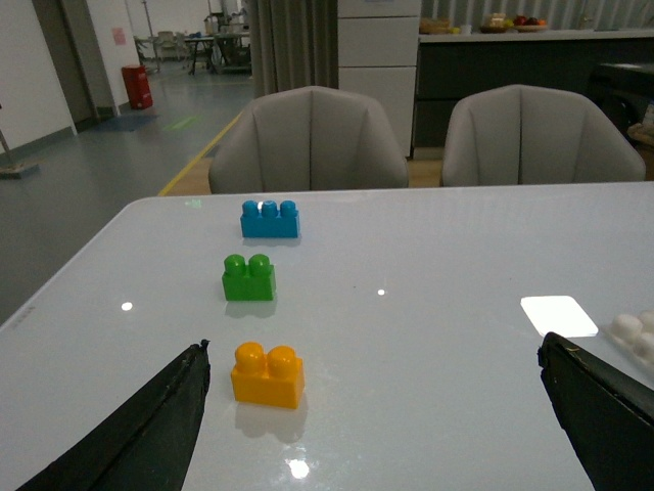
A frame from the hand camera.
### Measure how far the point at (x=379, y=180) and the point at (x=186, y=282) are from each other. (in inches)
Close to 21.2 in.

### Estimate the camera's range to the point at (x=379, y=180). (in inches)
That's 38.2 in.

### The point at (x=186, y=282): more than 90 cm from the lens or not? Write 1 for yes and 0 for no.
0

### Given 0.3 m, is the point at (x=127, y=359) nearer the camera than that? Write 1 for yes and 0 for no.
0

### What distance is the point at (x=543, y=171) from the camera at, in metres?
1.036 m from the camera.

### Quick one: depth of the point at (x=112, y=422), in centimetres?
The depth is 7.2 cm.

